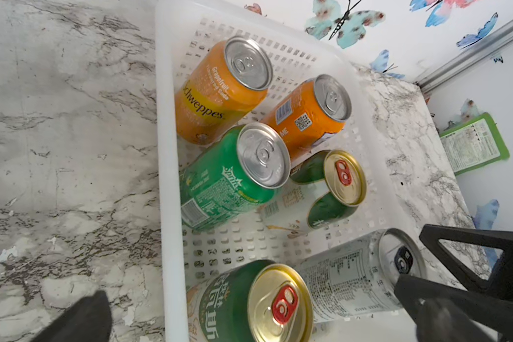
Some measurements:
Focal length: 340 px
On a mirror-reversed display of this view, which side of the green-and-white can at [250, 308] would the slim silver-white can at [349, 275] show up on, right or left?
left
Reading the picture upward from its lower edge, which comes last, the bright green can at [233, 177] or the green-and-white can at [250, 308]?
the bright green can
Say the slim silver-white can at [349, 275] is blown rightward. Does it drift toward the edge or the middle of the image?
the edge
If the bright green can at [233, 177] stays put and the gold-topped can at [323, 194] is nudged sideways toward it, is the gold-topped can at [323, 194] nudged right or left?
left
